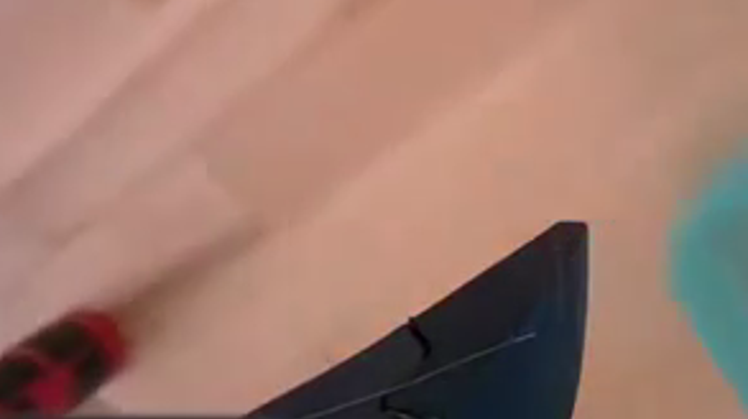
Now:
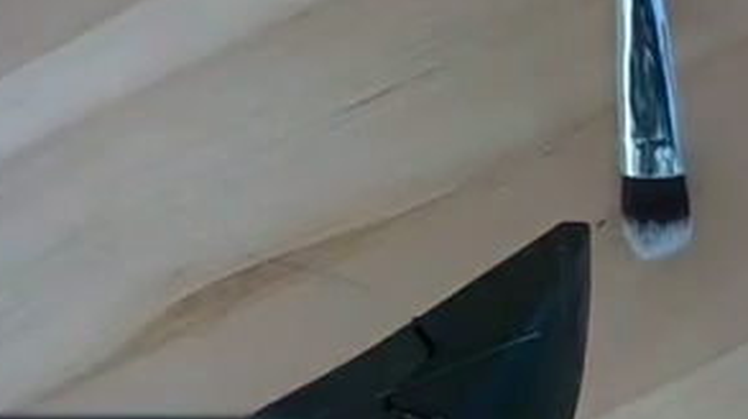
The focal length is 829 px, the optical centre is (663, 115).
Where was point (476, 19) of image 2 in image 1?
out of view
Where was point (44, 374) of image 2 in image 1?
[295, 46]
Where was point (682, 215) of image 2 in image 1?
out of view
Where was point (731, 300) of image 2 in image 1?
out of view
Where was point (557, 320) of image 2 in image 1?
on the gripper
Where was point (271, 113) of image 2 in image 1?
out of view
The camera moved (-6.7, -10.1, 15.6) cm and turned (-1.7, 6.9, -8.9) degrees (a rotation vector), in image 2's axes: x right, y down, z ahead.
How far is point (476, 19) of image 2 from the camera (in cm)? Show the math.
In image 1: out of view, so can't triangulate
Depth ≈ 12.4 cm
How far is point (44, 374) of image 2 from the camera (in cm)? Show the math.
In image 1: (295, 46)
Lens distortion: too large to triangulate
Depth ≈ 13.3 cm
